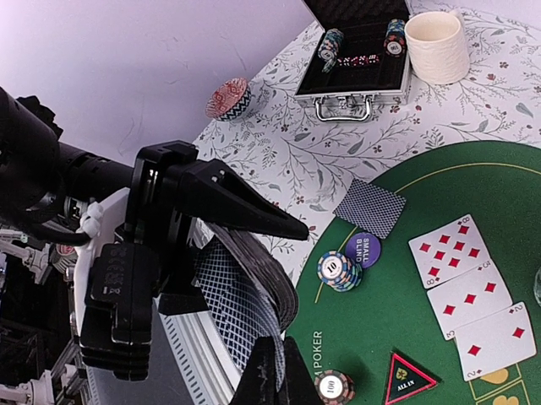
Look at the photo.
Tell me the distance between the camera and the spot at pixel column 428, row 259. [millimeters] Return JSON.
Answer: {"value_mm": 293}
Based on this photo, what's the distance between the spot at pixel column 305, row 287 and the spot at pixel column 428, row 259 (millimeters)? Return JSON.
Answer: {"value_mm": 162}
depth of the spot at pixel column 279, row 111 relative to the spot at pixel column 113, row 207, how much more
[millimeters] Return JSON.
Answer: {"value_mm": 436}
Can you tell if the spot at pixel column 216, row 181 is closer to the camera than the spot at pixel column 455, row 287? Return JSON.
Answer: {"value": true}
So how far away from us is the spot at pixel column 498, row 326 in this picture (millimeters)? Return JSON.
Answer: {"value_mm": 214}
Let me check the distance from the spot at pixel column 216, row 181 to the spot at pixel column 113, row 207. [millimeters] Return JSON.
Answer: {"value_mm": 63}
Determine whether the spot at pixel column 305, row 287 is located at a distance greater than 500 mm from the camera. Return JSON.
Answer: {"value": false}
